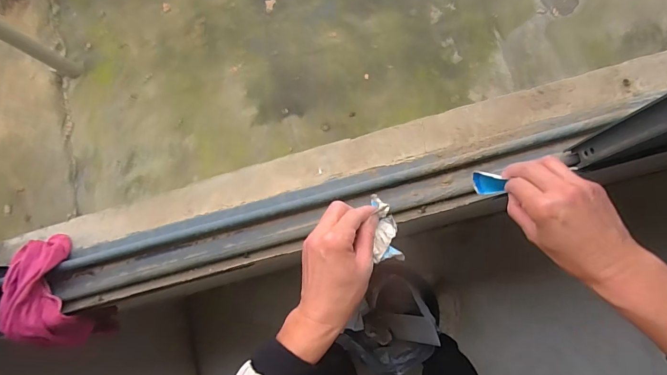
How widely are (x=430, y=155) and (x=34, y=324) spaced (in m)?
0.545

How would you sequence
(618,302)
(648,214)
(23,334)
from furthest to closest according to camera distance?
1. (648,214)
2. (23,334)
3. (618,302)

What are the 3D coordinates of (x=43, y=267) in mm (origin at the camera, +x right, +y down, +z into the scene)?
(-374, 103, 512)

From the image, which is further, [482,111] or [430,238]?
[430,238]

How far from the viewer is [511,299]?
1230mm

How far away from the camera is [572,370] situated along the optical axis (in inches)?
44.31

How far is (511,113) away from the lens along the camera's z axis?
1.705 feet

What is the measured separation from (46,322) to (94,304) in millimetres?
51

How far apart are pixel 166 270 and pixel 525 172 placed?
460 mm

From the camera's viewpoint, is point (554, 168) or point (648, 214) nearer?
point (554, 168)

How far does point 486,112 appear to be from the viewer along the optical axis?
52.5 cm

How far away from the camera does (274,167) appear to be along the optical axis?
55.1 centimetres

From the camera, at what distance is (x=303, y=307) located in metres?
0.392

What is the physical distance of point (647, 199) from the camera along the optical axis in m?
1.735

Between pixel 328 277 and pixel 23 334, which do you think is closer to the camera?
pixel 328 277

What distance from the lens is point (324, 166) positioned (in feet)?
1.768

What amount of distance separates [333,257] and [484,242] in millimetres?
1026

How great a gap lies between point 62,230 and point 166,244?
18.8cm

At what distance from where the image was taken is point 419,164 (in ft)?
1.679

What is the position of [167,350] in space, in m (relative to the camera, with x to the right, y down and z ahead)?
(-0.562, 0.555, 1.312)

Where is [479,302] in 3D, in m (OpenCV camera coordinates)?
(0.509, 0.399, 1.270)

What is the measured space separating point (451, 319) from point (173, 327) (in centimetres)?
95.8

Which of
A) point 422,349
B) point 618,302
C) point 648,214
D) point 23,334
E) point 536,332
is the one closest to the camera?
point 618,302
